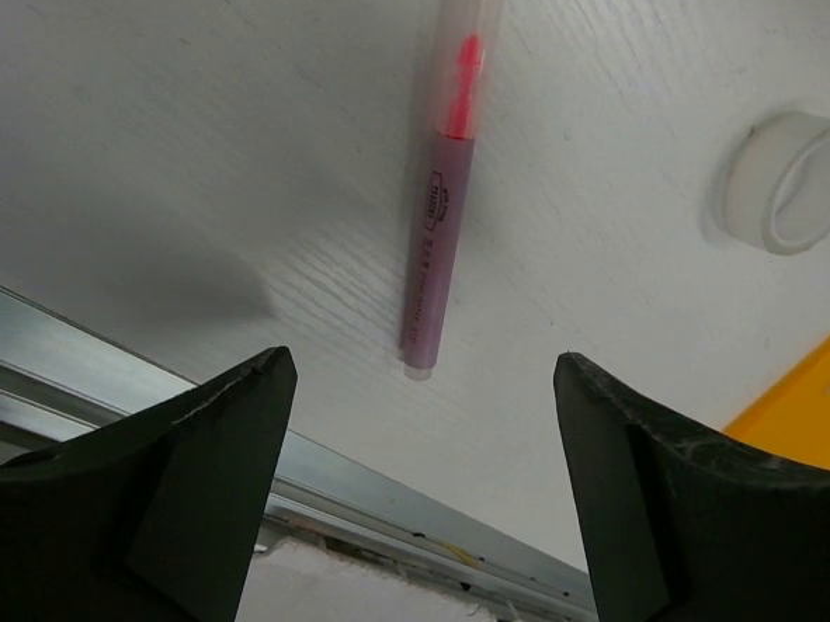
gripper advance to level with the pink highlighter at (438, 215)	3.5 centimetres
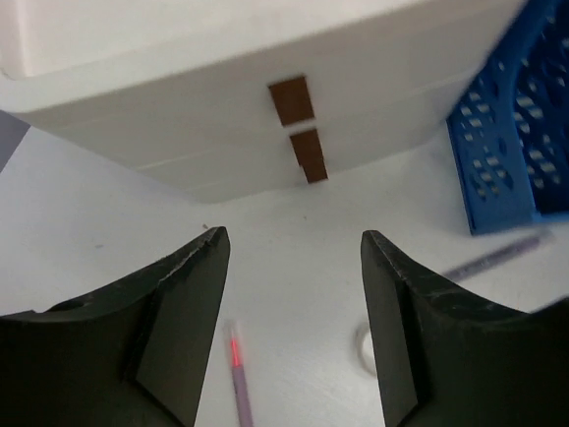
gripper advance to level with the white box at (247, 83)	8.2 centimetres
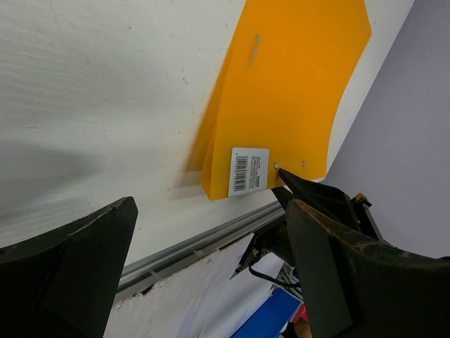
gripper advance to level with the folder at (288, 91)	17.3 centimetres
